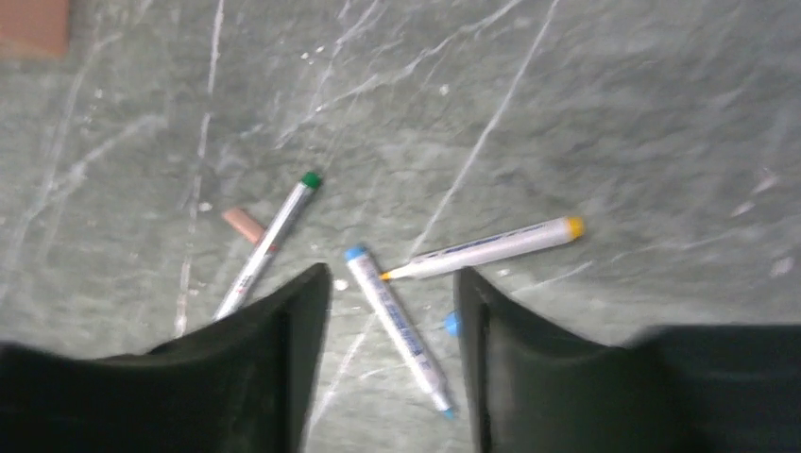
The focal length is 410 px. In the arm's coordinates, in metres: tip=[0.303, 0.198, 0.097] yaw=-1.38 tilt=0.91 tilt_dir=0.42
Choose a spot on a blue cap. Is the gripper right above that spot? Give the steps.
Blue cap: pixel (354, 252)
Going straight down, the gripper lands at: (438, 260)
Error right in the picture ~ -0.050 m
Error up in the picture ~ 0.004 m
Picture right, in the arm's axes = (cos(yaw), sin(yaw)) = (cos(-1.38), sin(-1.38)) = (0.190, -0.982)
Picture up, in the arm's axes = (-sin(yaw), cos(yaw)) = (0.982, 0.190)
Move = error right * picture right + error up * picture up = -0.050 * (0.190, -0.982) + 0.004 * (0.982, 0.190) = (-0.006, 0.050) m
Target = tip + move = (0.303, 0.198) + (-0.006, 0.050) = (0.297, 0.248) m
Length of the move = sqrt((-0.006)**2 + 0.050**2) = 0.050 m
Lined up (within 0.02 m)? 0.050 >= 0.02, so no
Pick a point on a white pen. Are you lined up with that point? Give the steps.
White pen: pixel (429, 377)
Going straight down, the gripper lands at: (438, 260)
Error right in the picture ~ -0.006 m
Error up in the picture ~ -0.066 m
Picture right, in the arm's axes = (cos(yaw), sin(yaw)) = (cos(-1.38), sin(-1.38)) = (0.190, -0.982)
Picture up, in the arm's axes = (-sin(yaw), cos(yaw)) = (0.982, 0.190)
Move = error right * picture right + error up * picture up = -0.006 * (0.190, -0.982) + (-0.066) * (0.982, 0.190) = (-0.066, -0.007) m
Target = tip + move = (0.303, 0.198) + (-0.066, -0.007) = (0.237, 0.191) m
Length of the move = sqrt((-0.066)**2 + (-0.007)**2) = 0.066 m
Lined up (within 0.02 m)? 0.066 >= 0.02, so no
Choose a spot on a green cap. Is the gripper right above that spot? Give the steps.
Green cap: pixel (313, 179)
Going straight down, the gripper lands at: (438, 260)
Error right in the picture ~ -0.078 m
Error up in the picture ~ 0.048 m
Picture right, in the arm's axes = (cos(yaw), sin(yaw)) = (cos(-1.38), sin(-1.38)) = (0.190, -0.982)
Picture up, in the arm's axes = (-sin(yaw), cos(yaw)) = (0.982, 0.190)
Move = error right * picture right + error up * picture up = -0.078 * (0.190, -0.982) + 0.048 * (0.982, 0.190) = (0.032, 0.086) m
Target = tip + move = (0.303, 0.198) + (0.032, 0.086) = (0.335, 0.284) m
Length of the move = sqrt(0.032**2 + 0.086**2) = 0.092 m
Lined up (within 0.02 m)? 0.092 >= 0.02, so no
